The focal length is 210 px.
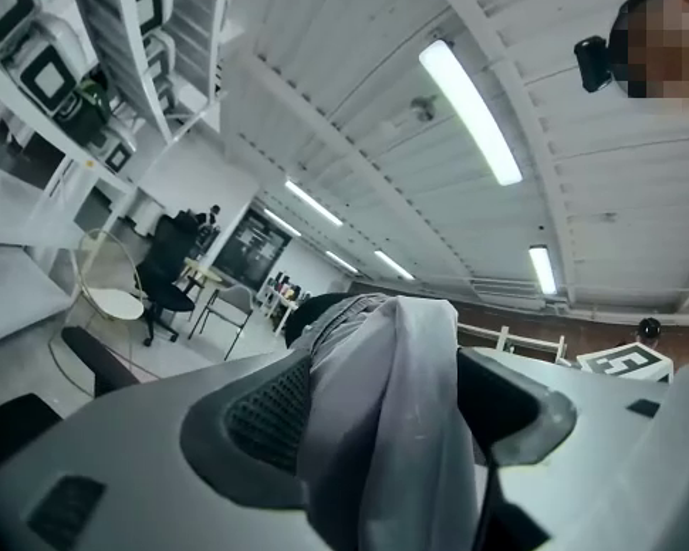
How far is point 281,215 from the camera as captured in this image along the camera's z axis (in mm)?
4610

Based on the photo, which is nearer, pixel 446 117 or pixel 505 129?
pixel 505 129

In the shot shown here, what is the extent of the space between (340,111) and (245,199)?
3237 millimetres

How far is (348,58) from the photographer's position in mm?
1340

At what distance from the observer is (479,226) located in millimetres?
2476

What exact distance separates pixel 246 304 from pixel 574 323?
16.249 ft

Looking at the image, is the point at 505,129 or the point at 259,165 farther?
the point at 259,165

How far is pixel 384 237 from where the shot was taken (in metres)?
4.165

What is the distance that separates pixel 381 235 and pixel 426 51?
11.008ft

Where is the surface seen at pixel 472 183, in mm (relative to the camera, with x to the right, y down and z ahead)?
(1372, -986, 1921)

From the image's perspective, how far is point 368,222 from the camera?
3.879 meters

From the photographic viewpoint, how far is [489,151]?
1147mm

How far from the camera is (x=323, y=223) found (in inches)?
188.60

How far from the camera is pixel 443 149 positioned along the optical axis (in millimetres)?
1741

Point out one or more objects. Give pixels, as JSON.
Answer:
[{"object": "garment", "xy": [405, 455]}]

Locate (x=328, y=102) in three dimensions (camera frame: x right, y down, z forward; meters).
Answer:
(-0.245, -1.870, 1.932)

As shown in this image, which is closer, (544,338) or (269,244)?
(544,338)

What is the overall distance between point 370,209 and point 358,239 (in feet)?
4.139
